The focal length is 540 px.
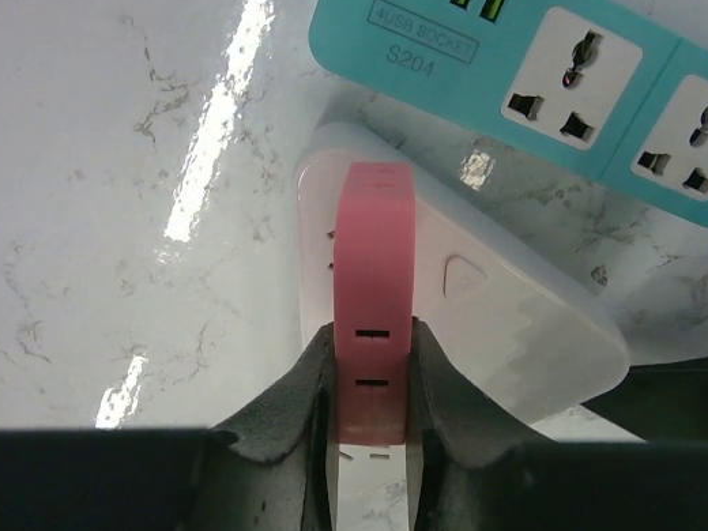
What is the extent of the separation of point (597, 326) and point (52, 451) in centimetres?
17.2

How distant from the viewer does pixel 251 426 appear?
7.9 cm

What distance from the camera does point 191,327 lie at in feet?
0.742

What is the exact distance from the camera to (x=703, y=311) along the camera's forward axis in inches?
9.16

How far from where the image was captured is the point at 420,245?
16.4cm

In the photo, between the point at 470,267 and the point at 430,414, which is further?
the point at 470,267

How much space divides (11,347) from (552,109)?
22.9 cm

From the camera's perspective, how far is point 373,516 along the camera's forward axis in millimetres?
280

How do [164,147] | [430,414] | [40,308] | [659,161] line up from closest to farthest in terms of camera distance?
[430,414] → [659,161] → [164,147] → [40,308]

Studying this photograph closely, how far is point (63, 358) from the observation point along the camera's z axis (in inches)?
9.06

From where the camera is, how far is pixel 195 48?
0.180m

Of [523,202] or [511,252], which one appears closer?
[511,252]

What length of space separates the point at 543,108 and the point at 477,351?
0.268 ft

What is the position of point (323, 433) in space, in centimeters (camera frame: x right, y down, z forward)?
(-0.4, 2.4, 7.6)

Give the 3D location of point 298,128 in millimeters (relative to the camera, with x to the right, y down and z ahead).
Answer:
(-20, -49, 192)

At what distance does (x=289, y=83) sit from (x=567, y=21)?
0.299 ft

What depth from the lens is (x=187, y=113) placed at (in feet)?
0.620

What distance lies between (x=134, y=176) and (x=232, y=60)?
56 mm

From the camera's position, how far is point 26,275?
0.213m

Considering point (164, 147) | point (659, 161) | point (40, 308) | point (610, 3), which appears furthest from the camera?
point (40, 308)

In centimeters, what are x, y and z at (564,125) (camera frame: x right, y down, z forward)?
(6.7, -4.4, 16.6)

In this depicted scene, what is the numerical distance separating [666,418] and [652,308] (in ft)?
0.161

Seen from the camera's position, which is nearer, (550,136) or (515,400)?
(550,136)
